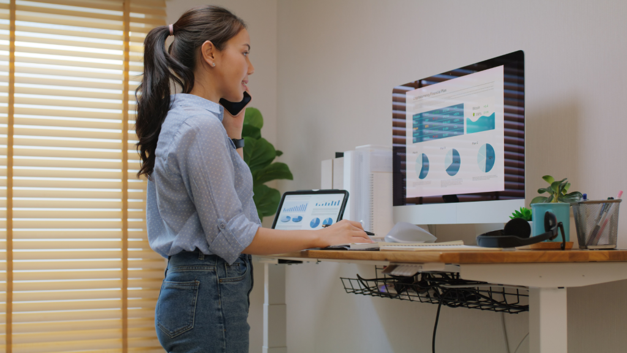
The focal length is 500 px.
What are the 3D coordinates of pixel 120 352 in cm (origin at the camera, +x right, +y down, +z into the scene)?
(-109, 99, 285)

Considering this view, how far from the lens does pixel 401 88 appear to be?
1623mm

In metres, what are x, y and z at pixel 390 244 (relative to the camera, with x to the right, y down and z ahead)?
(0.17, 0.15, 1.08)

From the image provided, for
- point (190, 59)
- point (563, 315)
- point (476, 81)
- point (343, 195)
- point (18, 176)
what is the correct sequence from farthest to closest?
point (18, 176) → point (343, 195) → point (476, 81) → point (190, 59) → point (563, 315)

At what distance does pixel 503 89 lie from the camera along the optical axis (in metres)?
1.26

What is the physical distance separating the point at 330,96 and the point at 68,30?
161 centimetres

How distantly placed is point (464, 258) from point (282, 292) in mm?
1554

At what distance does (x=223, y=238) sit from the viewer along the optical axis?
904 millimetres

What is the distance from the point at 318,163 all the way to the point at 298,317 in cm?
86

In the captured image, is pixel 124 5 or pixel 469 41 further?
pixel 124 5

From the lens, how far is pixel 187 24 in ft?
3.58

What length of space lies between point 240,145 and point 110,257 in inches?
75.4

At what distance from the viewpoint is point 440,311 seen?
1722 millimetres

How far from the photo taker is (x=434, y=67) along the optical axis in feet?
5.99

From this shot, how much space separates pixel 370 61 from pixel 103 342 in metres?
2.12

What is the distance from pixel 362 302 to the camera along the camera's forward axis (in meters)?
2.20

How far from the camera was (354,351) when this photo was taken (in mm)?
2234

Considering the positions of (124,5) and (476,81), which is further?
(124,5)

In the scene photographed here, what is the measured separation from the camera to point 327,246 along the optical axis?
40.0 inches

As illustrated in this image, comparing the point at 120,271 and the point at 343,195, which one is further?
the point at 120,271

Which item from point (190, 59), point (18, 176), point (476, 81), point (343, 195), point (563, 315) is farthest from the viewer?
point (18, 176)

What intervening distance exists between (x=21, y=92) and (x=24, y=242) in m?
0.84

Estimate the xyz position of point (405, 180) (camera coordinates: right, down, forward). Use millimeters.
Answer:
(288, 13, 1588)
